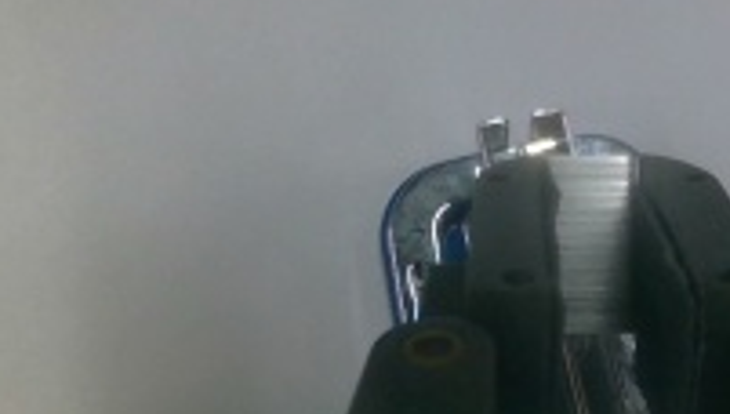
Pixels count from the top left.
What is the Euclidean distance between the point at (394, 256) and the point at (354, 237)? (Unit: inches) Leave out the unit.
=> 0.9
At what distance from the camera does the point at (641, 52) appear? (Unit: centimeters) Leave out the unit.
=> 16.9
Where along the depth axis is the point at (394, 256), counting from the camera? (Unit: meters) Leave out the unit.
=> 0.146
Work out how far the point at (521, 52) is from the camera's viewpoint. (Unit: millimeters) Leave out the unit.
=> 173
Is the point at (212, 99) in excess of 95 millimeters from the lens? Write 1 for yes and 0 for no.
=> 1
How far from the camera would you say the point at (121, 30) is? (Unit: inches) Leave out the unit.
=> 7.6
